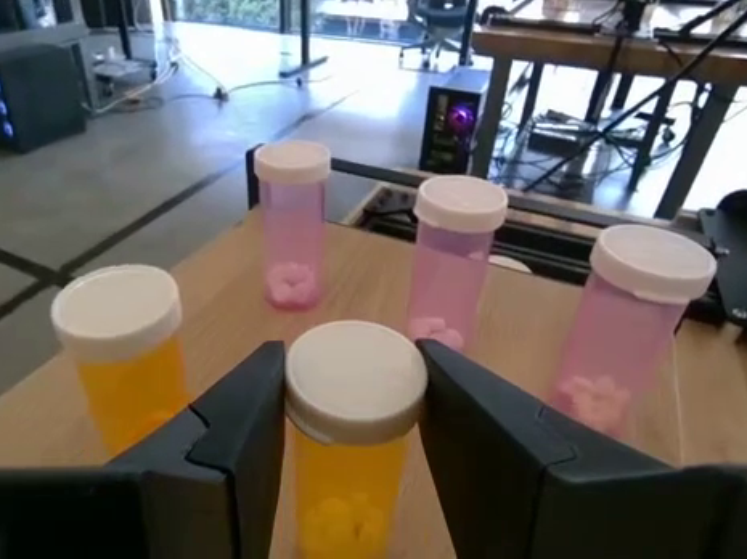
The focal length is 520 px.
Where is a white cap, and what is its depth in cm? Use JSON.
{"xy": [354, 365], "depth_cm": 9.3}
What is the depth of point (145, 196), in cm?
239.3
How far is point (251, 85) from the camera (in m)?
3.85
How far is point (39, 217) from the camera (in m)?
2.22
